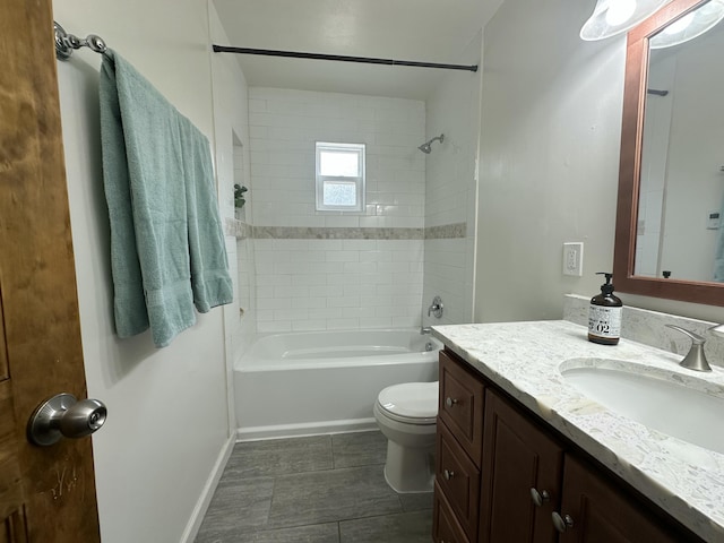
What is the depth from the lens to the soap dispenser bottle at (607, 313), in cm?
90.7
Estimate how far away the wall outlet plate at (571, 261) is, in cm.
118.8
